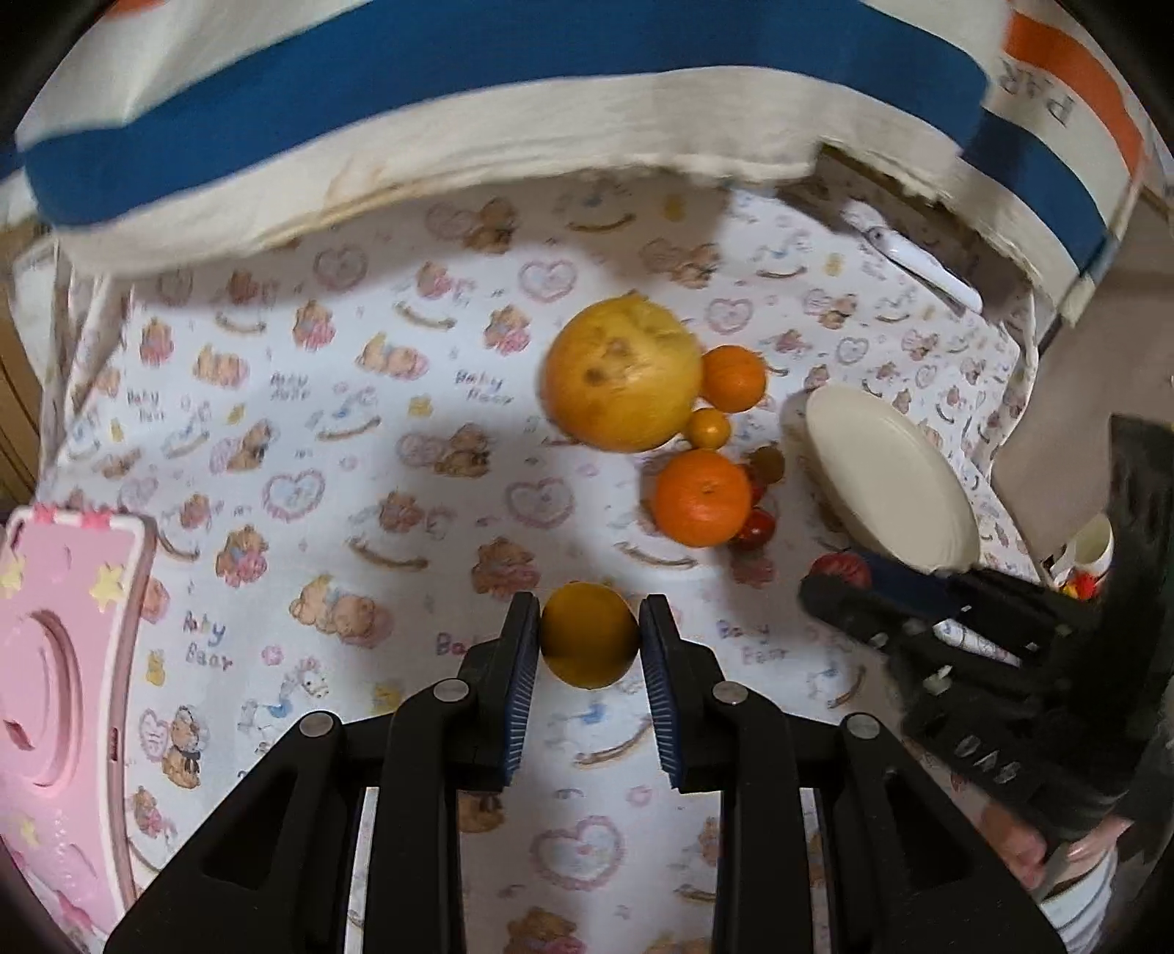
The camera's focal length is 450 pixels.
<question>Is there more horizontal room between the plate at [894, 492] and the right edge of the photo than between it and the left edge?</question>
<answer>no</answer>
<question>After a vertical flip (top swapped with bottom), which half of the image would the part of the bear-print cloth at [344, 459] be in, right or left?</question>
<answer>left</answer>
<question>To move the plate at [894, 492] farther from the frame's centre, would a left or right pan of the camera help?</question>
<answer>left</answer>
